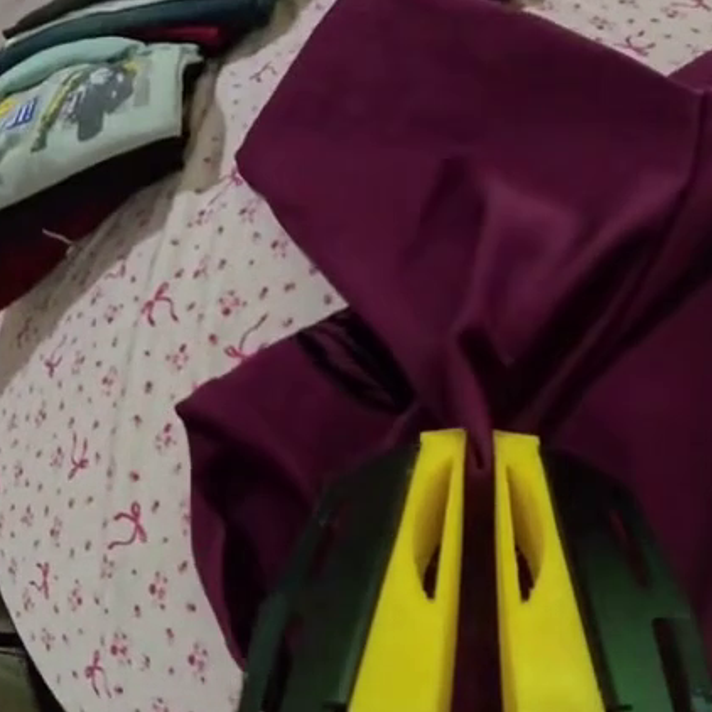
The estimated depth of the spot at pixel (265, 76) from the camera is 16.8 inches.
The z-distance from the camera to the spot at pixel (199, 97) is 17.7 inches.
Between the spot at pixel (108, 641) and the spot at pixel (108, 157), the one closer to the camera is the spot at pixel (108, 641).
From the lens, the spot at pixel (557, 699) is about 2.0 inches away.
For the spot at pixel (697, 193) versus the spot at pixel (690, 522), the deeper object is the spot at pixel (697, 193).
